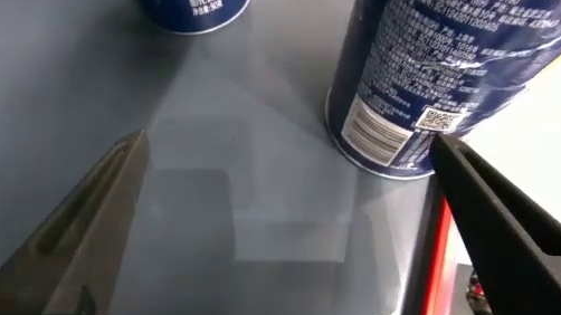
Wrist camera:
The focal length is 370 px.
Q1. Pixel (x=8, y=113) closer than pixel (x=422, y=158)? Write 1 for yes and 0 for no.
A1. 0

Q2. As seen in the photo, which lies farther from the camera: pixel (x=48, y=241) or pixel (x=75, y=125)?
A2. pixel (x=75, y=125)

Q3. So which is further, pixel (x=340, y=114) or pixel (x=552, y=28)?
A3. pixel (x=340, y=114)

